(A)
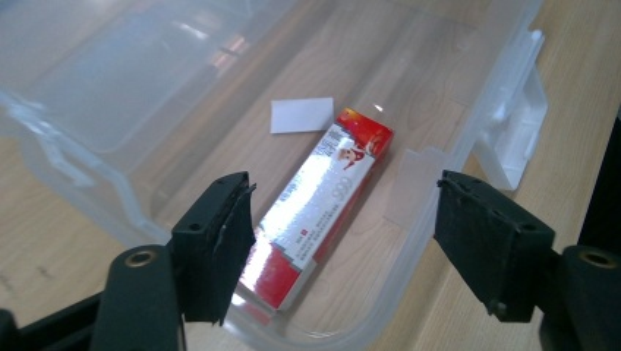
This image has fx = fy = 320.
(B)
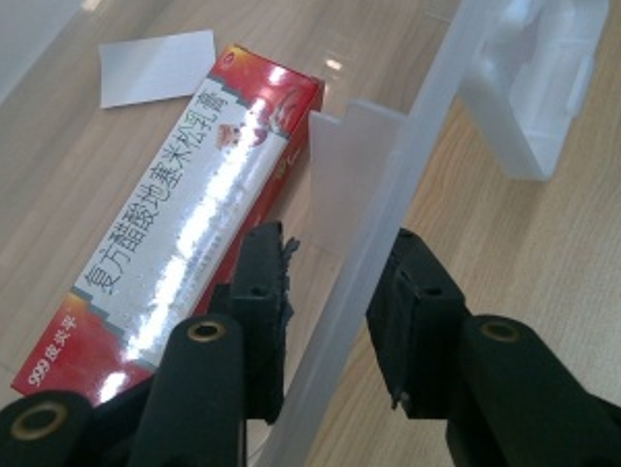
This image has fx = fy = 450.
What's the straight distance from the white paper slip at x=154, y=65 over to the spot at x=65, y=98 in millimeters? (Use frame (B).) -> 42 millimeters.
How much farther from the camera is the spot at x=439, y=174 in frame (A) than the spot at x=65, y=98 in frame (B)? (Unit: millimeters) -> 44 millimeters.
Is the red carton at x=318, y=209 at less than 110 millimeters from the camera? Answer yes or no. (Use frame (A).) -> No.
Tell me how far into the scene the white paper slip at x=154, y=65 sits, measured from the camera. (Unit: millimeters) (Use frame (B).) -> 195 millimeters.
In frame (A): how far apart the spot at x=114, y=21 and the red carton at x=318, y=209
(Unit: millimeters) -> 323 millimeters.
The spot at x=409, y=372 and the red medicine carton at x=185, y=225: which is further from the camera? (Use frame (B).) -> The red medicine carton at x=185, y=225.
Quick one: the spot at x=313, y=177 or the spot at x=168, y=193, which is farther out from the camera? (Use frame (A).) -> The spot at x=168, y=193.
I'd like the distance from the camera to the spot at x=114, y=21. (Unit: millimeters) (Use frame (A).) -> 344 millimeters.
